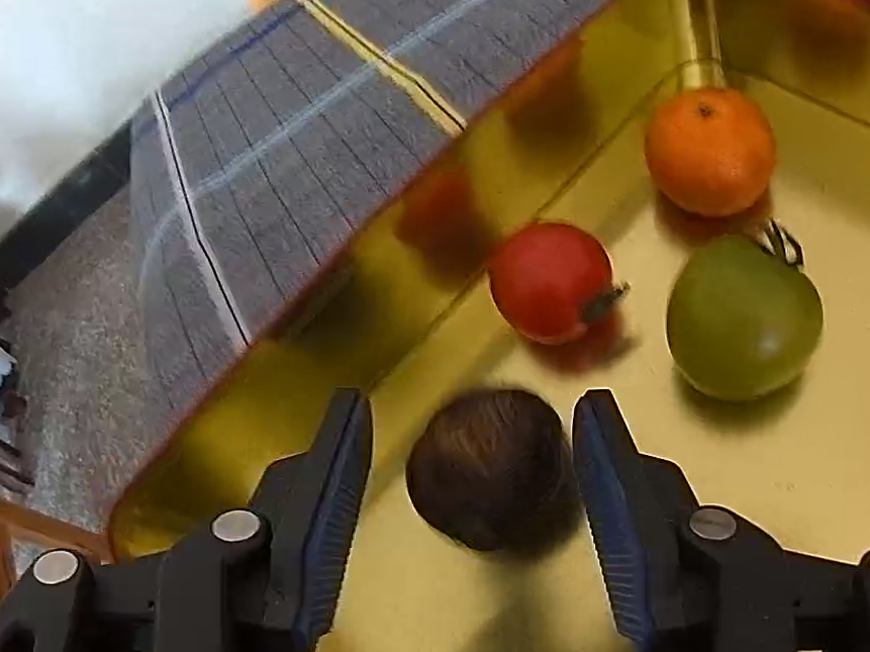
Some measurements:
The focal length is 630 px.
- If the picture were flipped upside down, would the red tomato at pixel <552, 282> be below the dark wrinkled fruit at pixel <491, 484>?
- Yes.
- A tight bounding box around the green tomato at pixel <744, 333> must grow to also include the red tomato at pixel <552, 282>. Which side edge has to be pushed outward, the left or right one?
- Left.
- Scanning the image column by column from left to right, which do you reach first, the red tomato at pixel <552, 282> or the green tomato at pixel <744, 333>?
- The red tomato.
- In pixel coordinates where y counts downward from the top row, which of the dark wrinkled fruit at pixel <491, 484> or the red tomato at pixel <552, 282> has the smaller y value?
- The red tomato.
